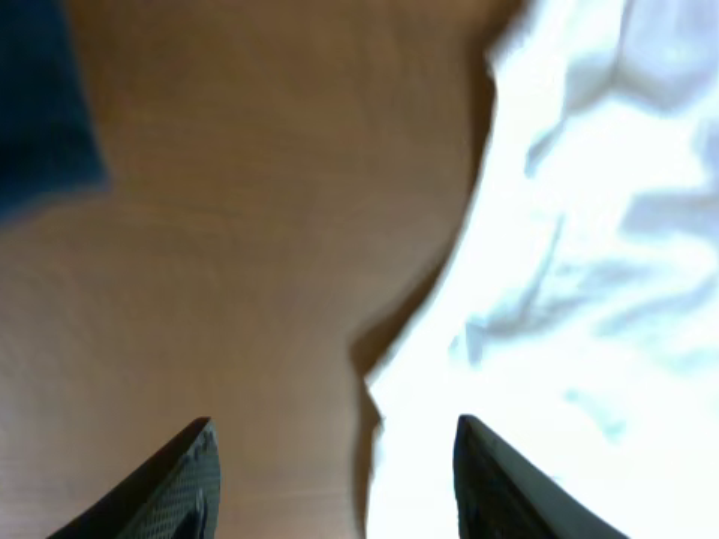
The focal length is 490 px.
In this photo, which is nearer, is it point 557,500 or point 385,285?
point 557,500

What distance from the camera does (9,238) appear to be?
192 millimetres

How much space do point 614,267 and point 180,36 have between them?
0.24 metres

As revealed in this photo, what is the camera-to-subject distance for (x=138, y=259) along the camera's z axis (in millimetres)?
208

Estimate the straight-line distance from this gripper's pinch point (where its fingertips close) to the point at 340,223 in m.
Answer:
0.14

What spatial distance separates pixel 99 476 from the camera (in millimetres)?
233

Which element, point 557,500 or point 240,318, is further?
point 240,318

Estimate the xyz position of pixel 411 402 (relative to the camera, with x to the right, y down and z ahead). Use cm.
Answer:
(2.8, 7.2, 26.5)

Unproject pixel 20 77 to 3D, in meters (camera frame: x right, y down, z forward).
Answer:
(-0.103, -0.059, 0.143)

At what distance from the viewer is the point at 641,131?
0.25m

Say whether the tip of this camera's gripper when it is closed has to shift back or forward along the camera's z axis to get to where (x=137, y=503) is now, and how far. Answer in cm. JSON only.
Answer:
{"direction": "back", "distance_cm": 3.4}

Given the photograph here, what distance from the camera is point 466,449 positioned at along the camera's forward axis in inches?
3.40

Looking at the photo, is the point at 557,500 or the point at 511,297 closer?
the point at 557,500

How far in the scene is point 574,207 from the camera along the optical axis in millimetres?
255

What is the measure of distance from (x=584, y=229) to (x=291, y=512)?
8.70 inches

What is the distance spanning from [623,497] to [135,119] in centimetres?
37.1

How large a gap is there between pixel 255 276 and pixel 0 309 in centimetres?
10.8

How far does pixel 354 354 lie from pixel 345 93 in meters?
0.12

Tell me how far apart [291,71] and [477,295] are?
0.466 feet

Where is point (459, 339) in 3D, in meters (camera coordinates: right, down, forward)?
(0.053, 0.037, 0.261)

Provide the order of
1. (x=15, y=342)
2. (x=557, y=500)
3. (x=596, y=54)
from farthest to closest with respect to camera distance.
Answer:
(x=596, y=54) > (x=15, y=342) > (x=557, y=500)

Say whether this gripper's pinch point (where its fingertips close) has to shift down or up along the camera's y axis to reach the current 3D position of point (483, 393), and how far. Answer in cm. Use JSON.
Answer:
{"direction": "down", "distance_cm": 3.5}

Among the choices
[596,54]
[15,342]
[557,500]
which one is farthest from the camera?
[596,54]

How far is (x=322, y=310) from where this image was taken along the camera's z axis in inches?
9.31

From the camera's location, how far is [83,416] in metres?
0.22

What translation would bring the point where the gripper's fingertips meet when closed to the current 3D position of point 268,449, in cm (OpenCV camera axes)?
(-4.3, 6.1, 15.7)

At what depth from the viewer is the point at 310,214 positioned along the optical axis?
221mm
